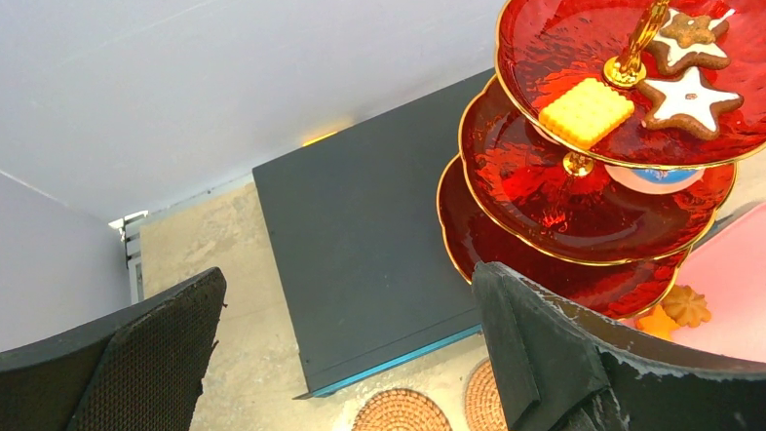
Along the camera axes (x right, y up, z forward), how far is the star cookie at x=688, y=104 from the camera in each direction? Give signed values in cm.
16.7, 5.2, 22.2
Provide the 3D position vector of the yellow biscuit in the camera's frame, axes x right, y up, z forward, in cm.
11.5, 4.9, 22.7
